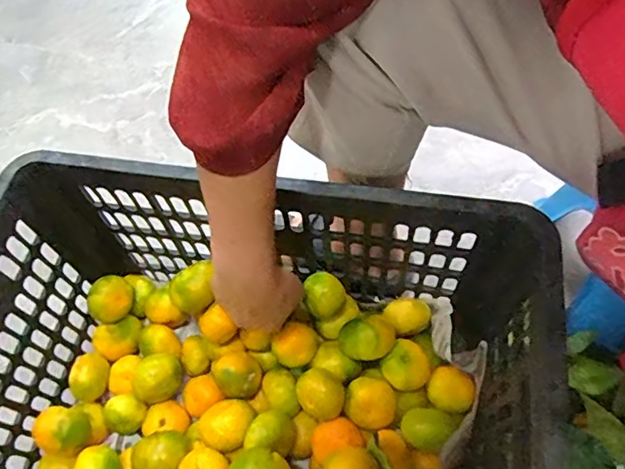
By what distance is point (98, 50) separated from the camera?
964 millimetres

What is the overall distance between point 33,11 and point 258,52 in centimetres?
94.4

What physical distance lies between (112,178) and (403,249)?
286 millimetres

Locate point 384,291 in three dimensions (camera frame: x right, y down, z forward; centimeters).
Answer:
(8.2, 6.5, 60.7)

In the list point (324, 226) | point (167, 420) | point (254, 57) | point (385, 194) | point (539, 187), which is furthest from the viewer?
point (539, 187)

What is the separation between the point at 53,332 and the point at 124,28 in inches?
26.04

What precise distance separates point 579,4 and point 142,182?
0.377 metres

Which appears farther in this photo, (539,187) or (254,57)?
(539,187)

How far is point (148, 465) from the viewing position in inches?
20.62

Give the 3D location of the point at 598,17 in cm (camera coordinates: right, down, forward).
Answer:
(12.4, -9.4, 23.2)

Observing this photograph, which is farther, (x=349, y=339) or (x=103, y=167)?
(x=349, y=339)

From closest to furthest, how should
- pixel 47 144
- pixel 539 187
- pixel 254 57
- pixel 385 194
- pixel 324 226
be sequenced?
pixel 254 57, pixel 385 194, pixel 324 226, pixel 539 187, pixel 47 144

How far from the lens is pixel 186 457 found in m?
0.524

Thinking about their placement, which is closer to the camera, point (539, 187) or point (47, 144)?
point (539, 187)

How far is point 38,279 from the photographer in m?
0.535

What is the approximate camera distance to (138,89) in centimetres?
91.5

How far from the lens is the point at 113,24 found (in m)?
0.994

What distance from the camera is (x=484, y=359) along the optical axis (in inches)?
21.22

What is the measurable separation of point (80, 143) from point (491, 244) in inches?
26.92

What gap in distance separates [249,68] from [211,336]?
33.7 cm

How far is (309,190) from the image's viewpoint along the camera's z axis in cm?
45.4

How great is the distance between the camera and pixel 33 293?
0.531 metres

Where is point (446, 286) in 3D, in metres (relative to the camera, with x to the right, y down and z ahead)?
(0.140, 0.055, 0.559)
